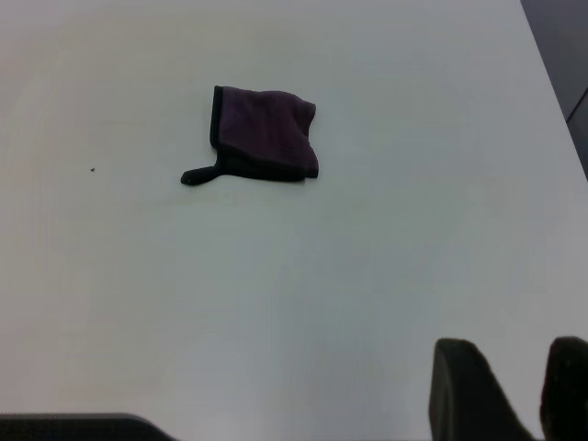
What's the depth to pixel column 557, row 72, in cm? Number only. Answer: 88.8
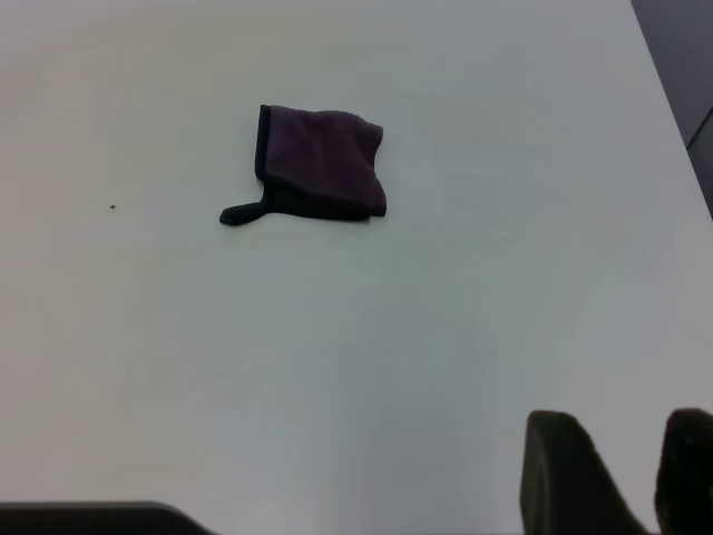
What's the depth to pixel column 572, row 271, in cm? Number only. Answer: 56.9
